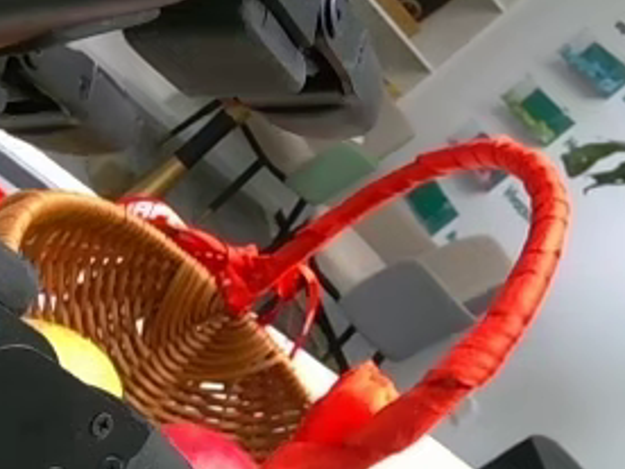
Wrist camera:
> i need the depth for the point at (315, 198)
327.0 centimetres or so.
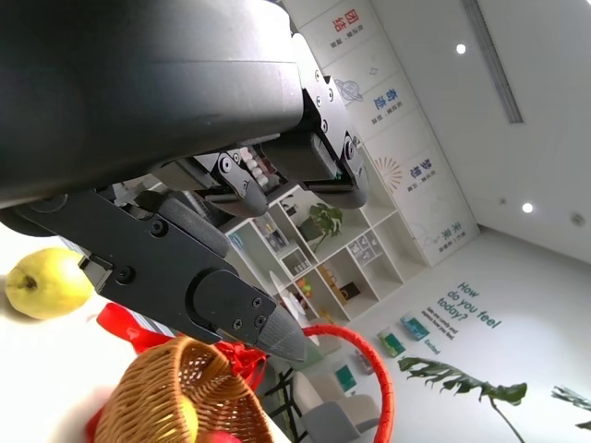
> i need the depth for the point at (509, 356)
274.6 centimetres or so.
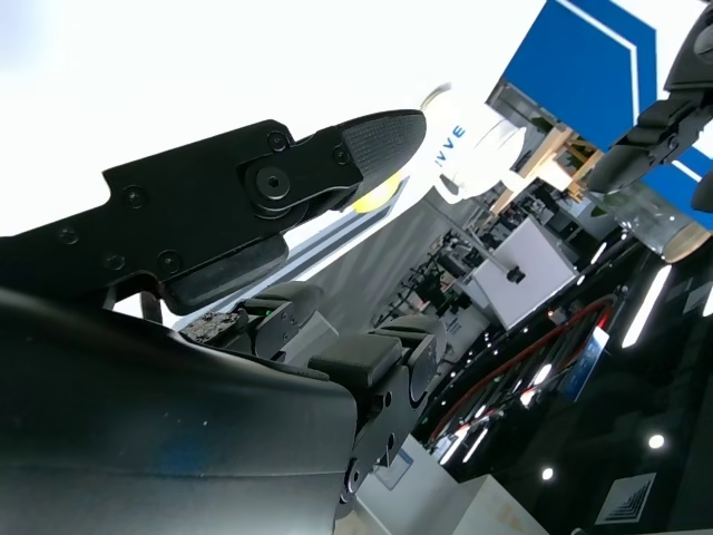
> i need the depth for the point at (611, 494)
302.0 centimetres or so.
